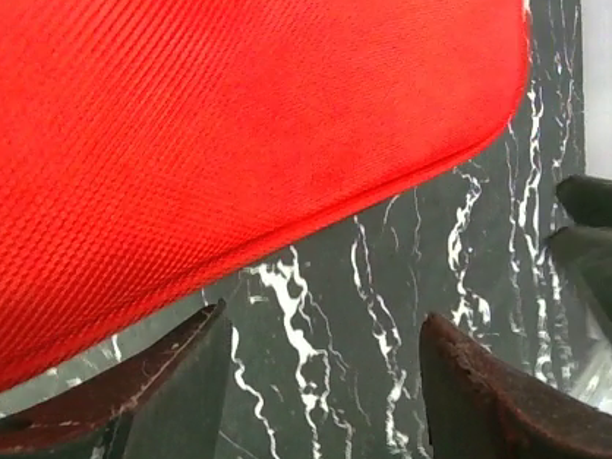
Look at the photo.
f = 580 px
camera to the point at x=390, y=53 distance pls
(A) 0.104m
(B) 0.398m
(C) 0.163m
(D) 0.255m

(C) 0.163m

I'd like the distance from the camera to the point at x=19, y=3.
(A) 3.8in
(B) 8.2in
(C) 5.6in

(A) 3.8in

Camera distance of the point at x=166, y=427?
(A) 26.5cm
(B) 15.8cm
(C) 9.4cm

(C) 9.4cm

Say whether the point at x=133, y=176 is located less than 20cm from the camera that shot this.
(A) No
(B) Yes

(B) Yes

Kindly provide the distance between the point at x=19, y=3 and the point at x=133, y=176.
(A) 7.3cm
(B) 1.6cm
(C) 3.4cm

(C) 3.4cm

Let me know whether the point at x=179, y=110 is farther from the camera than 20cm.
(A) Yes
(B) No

(B) No

